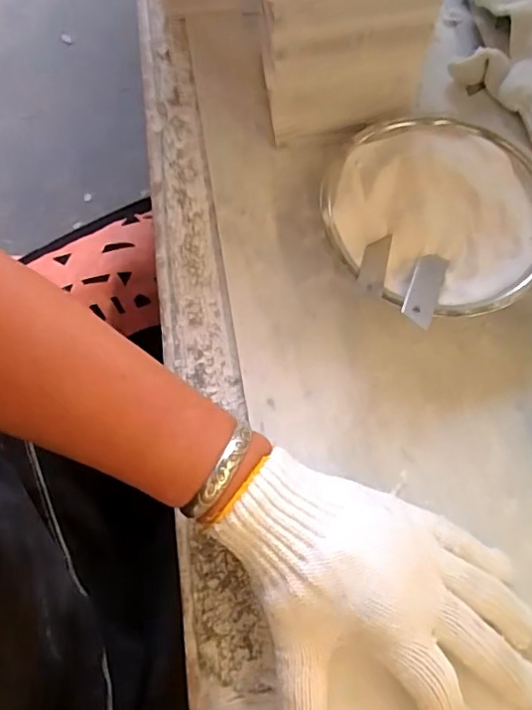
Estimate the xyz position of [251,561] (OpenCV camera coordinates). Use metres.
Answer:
(-0.008, 0.104, 0.287)

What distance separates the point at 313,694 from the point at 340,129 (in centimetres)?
35.6

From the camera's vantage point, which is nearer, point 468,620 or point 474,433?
point 468,620

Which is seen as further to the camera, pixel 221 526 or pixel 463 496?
pixel 463 496

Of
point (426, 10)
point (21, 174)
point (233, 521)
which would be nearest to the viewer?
point (233, 521)

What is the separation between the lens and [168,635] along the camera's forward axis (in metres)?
0.464

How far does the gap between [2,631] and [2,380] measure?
0.166m

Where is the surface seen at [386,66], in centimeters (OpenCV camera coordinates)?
(7.8, -18.8, 35.5)

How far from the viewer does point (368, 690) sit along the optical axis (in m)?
0.306

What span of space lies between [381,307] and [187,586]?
0.708 feet

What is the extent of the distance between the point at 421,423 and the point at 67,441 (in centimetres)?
21.0

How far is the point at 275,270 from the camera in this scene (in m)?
0.389

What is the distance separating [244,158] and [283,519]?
10.69 inches

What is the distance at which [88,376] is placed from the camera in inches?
10.20

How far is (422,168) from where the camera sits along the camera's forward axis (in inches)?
14.26

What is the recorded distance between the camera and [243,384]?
370mm

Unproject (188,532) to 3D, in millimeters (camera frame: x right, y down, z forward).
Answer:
(-49, 109, 351)

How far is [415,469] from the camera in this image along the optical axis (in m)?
0.346

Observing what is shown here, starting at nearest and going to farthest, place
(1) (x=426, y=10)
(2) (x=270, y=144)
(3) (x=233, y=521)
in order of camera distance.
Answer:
(3) (x=233, y=521) → (1) (x=426, y=10) → (2) (x=270, y=144)

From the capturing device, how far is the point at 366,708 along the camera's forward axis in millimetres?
304

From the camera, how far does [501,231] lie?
36.4cm

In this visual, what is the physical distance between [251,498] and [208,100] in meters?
0.328

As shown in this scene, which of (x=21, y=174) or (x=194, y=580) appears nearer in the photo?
(x=194, y=580)
